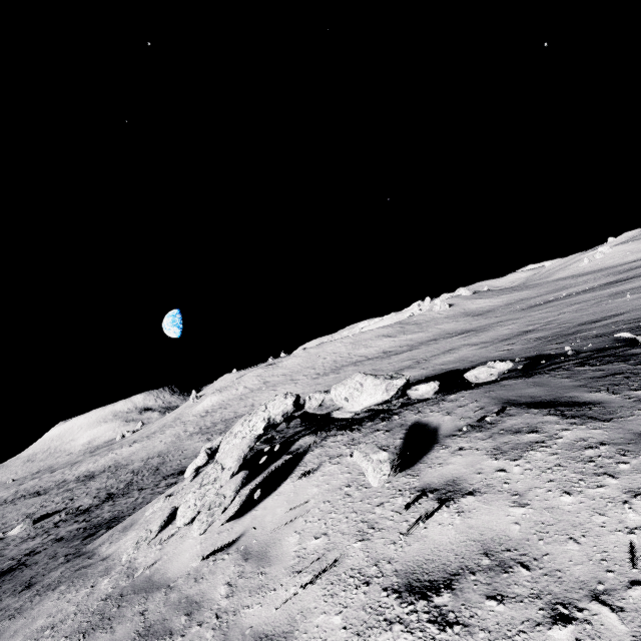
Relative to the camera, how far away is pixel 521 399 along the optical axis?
4.50 metres

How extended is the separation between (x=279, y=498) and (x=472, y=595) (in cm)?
332

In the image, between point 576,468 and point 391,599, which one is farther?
point 576,468

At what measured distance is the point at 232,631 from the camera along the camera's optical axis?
2.85 meters

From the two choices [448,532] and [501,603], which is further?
[448,532]

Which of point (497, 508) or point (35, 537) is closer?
point (497, 508)

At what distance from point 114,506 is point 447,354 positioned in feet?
117

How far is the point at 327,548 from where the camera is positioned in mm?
3322

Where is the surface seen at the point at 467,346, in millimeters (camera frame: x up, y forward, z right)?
(-3227, 40500, 18541)

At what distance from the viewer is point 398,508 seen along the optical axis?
3.40m

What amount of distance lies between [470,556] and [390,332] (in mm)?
77172

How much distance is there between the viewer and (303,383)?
58.5m

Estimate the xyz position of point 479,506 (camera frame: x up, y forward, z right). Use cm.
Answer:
(-168, 290, 144)

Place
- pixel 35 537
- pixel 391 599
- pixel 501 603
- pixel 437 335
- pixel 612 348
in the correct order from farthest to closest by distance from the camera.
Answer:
pixel 437 335 → pixel 35 537 → pixel 612 348 → pixel 391 599 → pixel 501 603

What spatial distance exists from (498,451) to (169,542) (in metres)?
5.24

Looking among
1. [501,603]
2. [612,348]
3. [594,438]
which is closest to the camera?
[501,603]

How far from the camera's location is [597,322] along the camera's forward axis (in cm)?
2898

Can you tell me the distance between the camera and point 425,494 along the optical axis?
3416mm

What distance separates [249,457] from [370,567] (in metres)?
5.44

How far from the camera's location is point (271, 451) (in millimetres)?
7352

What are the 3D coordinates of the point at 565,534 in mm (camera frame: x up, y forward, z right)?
(-1522, 2281, 1743)

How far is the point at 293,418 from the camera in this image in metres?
13.6

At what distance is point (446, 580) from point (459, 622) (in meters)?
0.32
